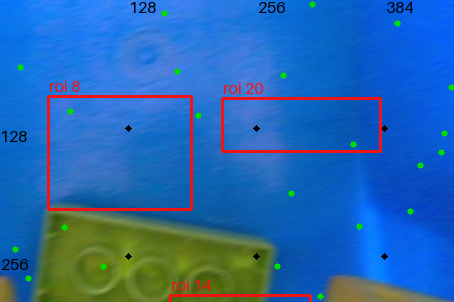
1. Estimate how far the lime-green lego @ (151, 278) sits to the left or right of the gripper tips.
0.2 inches to the left.
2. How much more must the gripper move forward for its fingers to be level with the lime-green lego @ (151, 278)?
0.6 inches.
